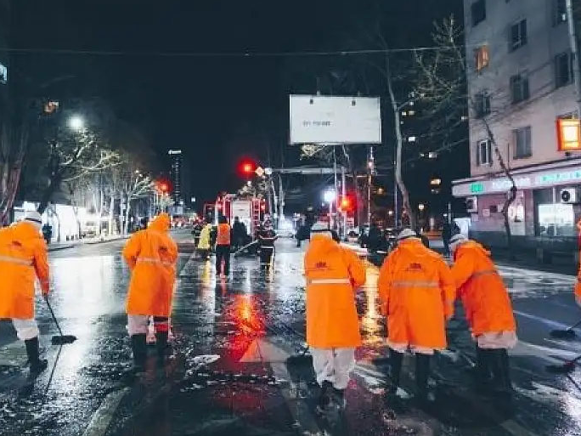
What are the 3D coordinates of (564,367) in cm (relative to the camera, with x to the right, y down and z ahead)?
(315, 173, 721)

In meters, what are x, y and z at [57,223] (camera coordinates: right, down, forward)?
(-22.73, 0.51, 55.27)

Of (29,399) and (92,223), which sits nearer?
(29,399)

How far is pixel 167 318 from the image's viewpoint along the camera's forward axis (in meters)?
7.50

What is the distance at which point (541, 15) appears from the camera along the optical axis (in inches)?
1145

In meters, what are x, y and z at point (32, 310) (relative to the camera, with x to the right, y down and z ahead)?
(-2.85, 1.03, 6.25)

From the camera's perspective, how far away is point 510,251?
1015 inches

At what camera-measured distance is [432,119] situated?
49560 mm

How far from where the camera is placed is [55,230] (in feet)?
184

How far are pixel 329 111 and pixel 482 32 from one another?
1590 centimetres

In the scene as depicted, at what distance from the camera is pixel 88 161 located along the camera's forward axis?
45.2m

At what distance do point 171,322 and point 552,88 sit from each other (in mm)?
24429

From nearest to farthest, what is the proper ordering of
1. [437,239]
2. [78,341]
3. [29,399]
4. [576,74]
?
[29,399] < [78,341] < [576,74] < [437,239]

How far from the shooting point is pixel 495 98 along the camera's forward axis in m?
32.7

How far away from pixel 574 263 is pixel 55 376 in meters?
20.9

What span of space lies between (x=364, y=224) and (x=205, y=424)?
40.9 metres

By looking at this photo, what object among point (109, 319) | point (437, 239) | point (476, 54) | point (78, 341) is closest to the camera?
point (78, 341)

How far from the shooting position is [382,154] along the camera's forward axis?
4660 centimetres

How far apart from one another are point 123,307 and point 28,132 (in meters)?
27.2

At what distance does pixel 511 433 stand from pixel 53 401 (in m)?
4.08

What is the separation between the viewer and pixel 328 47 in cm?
3693

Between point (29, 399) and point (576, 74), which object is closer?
point (29, 399)

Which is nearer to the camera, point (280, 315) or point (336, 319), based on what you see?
point (336, 319)
